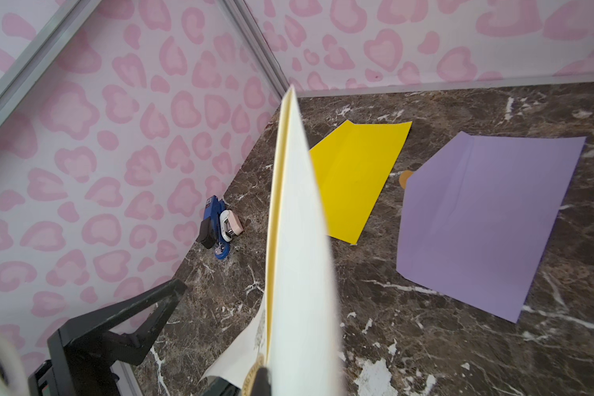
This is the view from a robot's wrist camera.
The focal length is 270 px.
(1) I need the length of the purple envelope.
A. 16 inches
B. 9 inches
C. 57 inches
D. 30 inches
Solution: B
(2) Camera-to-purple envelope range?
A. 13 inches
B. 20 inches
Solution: A
